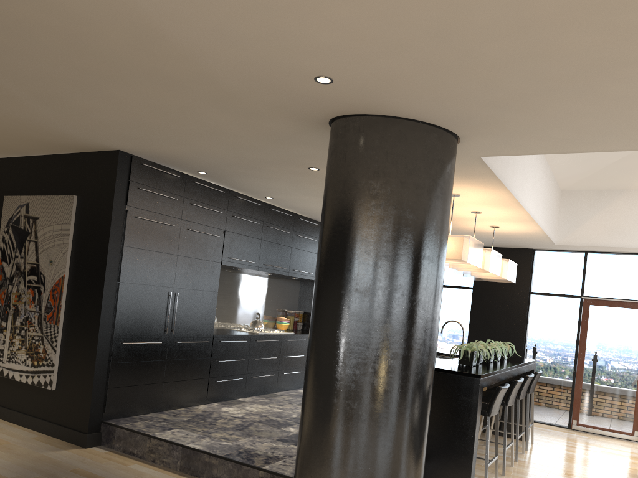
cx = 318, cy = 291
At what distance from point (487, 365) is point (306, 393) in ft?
9.26

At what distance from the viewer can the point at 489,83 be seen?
2.79 m

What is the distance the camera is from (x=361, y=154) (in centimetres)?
344

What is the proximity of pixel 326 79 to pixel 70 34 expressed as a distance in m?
1.30

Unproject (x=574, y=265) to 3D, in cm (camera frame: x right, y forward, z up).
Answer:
(398, 855, 41)

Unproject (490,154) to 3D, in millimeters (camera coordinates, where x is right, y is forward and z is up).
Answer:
(1249, 4002, 998)

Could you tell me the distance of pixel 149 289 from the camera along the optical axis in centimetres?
546

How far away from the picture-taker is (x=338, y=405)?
3.40 meters

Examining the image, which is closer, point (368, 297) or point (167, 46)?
point (167, 46)

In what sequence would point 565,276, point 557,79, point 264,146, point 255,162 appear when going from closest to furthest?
point 557,79 < point 264,146 < point 255,162 < point 565,276

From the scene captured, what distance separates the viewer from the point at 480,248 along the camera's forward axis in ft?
17.8

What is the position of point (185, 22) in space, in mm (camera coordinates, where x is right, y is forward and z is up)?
(-605, 2490, 1219)

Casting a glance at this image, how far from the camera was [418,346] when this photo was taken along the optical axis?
3.51 m

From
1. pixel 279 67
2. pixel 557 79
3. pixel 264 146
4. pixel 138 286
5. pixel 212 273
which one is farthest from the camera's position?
pixel 212 273

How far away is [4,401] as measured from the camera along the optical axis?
564 centimetres

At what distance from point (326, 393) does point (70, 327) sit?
2.99 metres

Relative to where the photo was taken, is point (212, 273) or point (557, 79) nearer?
point (557, 79)

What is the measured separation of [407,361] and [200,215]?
11.1 ft

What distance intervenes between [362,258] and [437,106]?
990 mm

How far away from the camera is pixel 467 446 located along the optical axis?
464cm

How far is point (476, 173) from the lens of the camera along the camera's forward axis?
4.56 metres

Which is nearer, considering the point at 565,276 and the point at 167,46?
the point at 167,46

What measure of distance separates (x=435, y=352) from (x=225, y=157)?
2.60m
